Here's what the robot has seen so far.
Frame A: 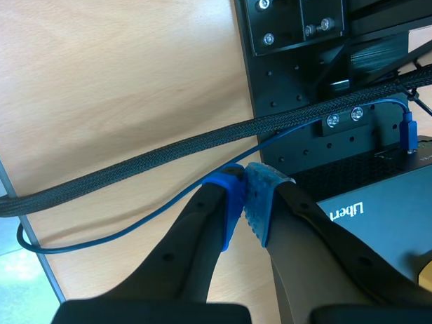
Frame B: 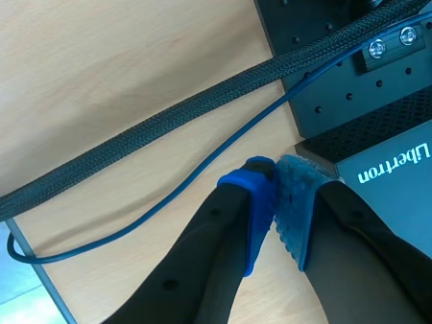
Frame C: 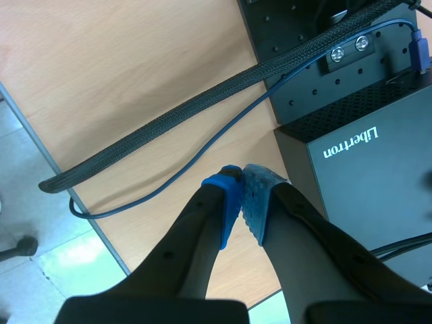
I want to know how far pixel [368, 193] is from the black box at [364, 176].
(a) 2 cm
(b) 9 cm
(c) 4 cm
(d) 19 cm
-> a
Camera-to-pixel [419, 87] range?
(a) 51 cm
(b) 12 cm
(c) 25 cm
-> c
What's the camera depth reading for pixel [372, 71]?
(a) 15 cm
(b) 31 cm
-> b
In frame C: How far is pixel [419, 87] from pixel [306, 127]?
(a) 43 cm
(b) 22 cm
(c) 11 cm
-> c
